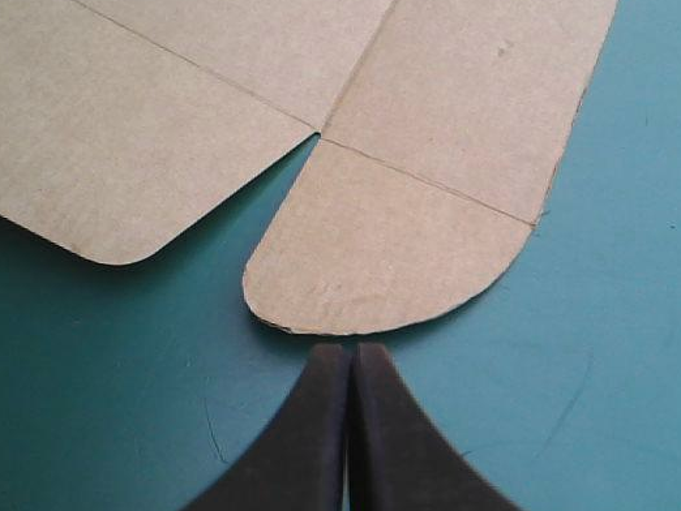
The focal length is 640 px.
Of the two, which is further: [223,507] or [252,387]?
[252,387]

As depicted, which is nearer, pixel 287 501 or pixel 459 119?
pixel 287 501

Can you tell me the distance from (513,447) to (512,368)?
2.6 centimetres

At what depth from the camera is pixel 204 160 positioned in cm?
25.6

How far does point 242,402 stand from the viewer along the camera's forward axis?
0.727ft

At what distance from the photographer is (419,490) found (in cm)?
7.5

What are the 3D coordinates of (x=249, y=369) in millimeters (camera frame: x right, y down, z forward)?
(-31, 39, 226)

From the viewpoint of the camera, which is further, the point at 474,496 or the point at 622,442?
the point at 622,442

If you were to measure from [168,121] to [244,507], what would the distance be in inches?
8.58

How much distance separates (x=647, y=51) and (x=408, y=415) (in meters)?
0.259

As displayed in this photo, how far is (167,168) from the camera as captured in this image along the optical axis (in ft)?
0.833

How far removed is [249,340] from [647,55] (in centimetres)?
21.6

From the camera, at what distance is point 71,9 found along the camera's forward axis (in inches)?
11.04

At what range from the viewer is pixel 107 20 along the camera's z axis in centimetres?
28.0

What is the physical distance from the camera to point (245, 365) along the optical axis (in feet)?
0.745

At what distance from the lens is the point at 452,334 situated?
0.751 feet

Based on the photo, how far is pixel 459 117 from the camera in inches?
10.65

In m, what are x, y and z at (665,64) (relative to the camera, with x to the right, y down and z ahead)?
(0.146, -0.086, 0.286)

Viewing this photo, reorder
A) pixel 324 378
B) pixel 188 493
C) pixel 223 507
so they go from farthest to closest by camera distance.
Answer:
1. pixel 188 493
2. pixel 324 378
3. pixel 223 507

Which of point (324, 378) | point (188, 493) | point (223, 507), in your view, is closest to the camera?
point (223, 507)

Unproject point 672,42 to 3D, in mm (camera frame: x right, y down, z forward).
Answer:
(151, -97, 291)

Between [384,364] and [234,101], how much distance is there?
18.7cm
